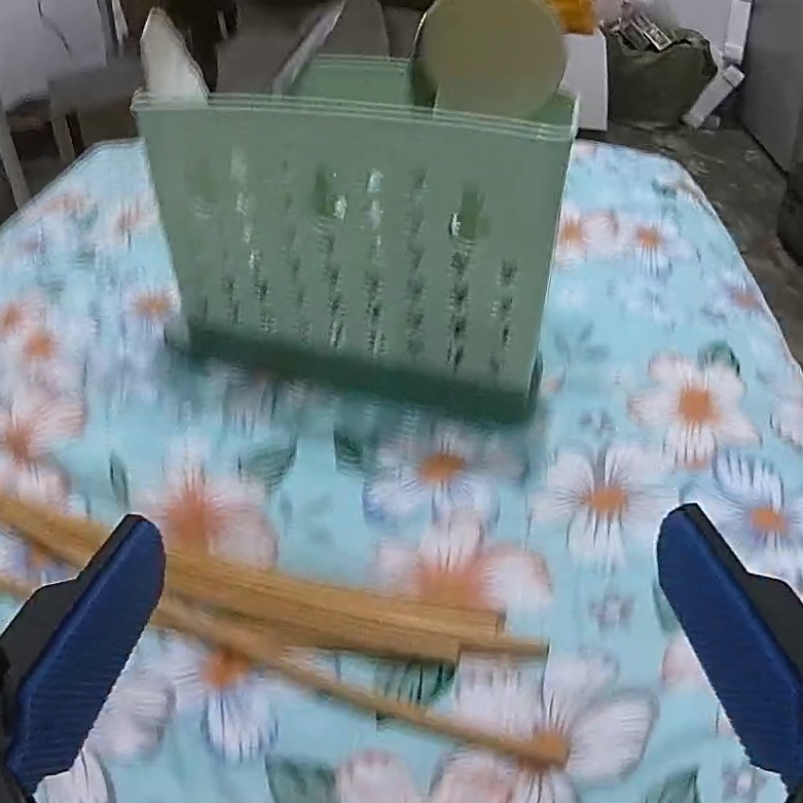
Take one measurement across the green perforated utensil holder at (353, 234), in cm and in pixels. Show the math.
Real span ~ 15.4 cm
Edges: (315, 380), (363, 59)
Apparent span = sqrt((363 - 315)**2 + (380 - 59)**2) = 325 px
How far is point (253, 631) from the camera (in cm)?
20.6
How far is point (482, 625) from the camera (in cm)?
20.9
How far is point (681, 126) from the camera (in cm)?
191.0
